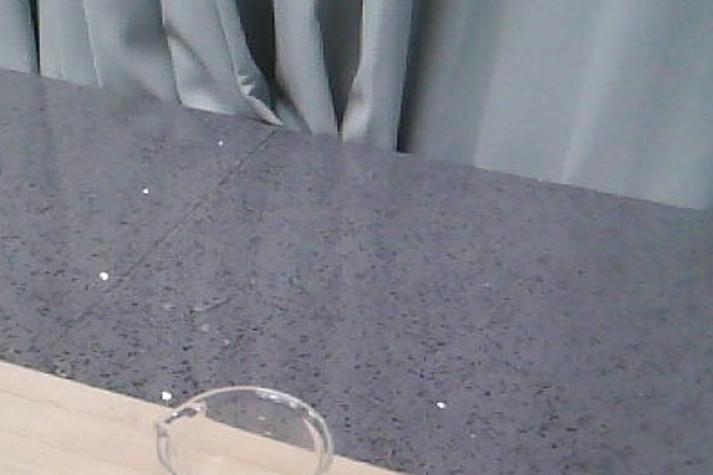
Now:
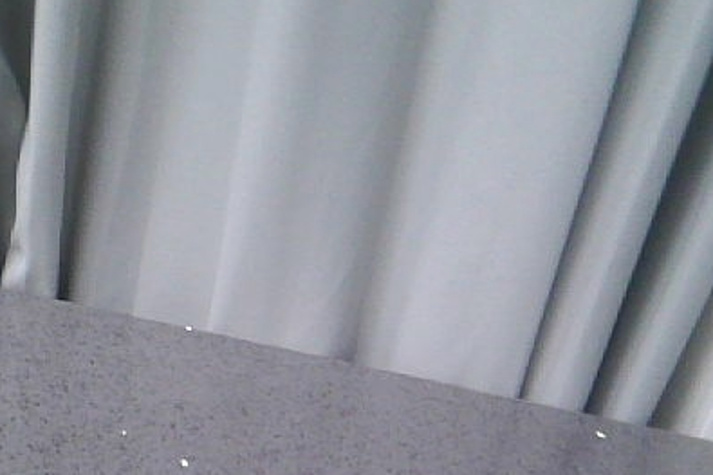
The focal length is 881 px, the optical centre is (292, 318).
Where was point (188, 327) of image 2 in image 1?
[540, 179]
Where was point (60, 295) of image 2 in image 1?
[399, 146]
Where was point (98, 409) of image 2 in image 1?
[456, 260]
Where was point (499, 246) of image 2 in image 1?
out of view
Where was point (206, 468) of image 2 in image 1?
[584, 325]
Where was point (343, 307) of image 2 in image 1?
out of view
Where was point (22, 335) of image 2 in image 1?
[369, 186]
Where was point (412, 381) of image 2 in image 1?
out of view
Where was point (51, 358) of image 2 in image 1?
[401, 209]
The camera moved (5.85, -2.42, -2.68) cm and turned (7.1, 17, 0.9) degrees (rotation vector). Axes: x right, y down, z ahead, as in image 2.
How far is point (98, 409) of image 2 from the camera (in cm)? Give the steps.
In image 1: (456, 260)
Lens distortion: small
Without the rotation = (456, 260) rotated by (-7.1, -17, -0.9) degrees = (192, 370)
Disparity in x = 192 - 98 = 94 px
Pixels from centre = 192 - 292 = -100 px
Depth = (focal length · move right - pixels from centre · move ahead) / disparity = (881 · 5.85 - (-100) · (-2.68)) / 94 = (5153.85 - 268) / 94 = 4885.85 / 94 = 52.0 cm
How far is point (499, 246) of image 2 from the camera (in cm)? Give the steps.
In image 1: out of view, so can't triangulate
Estimated depth ≈ 59.6 cm
